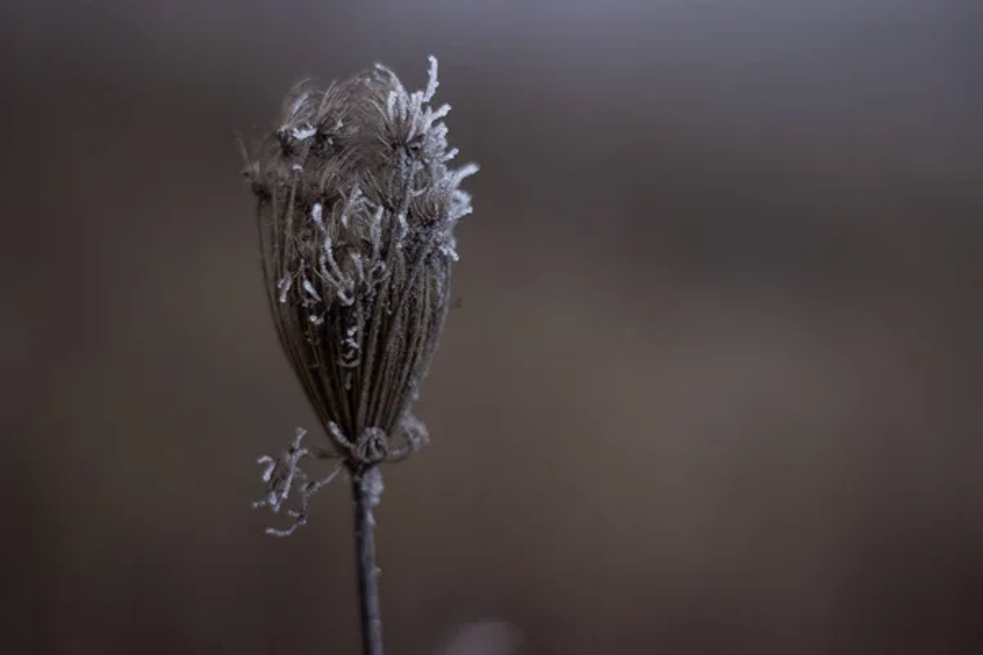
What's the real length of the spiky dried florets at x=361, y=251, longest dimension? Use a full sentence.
End to end, the spiky dried florets at x=361, y=251 spans about 4.8 cm.

